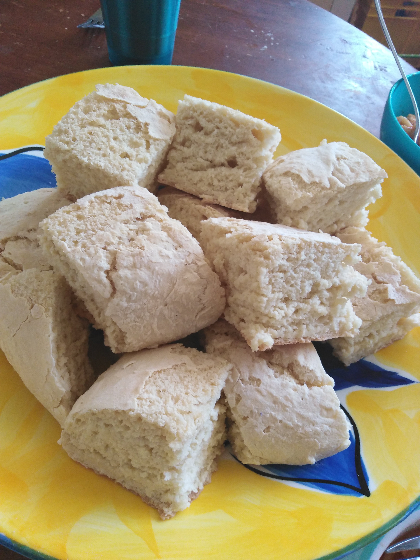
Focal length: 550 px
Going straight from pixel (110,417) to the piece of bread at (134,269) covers 5.8 cm.
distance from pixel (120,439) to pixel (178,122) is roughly 15.7 cm
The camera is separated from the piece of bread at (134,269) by 21.9 cm.
